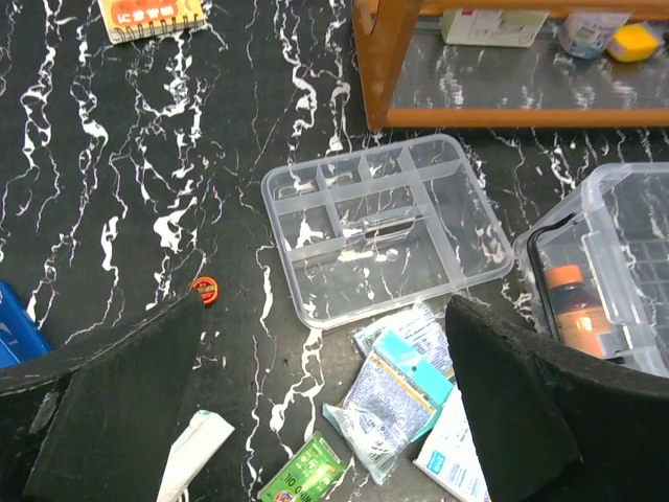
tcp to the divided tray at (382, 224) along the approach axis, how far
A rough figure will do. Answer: Roughly 195 millimetres.
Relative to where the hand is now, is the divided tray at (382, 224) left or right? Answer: Right.
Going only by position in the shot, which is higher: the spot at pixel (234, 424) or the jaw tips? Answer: The jaw tips.
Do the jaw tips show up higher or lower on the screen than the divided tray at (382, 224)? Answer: Lower.
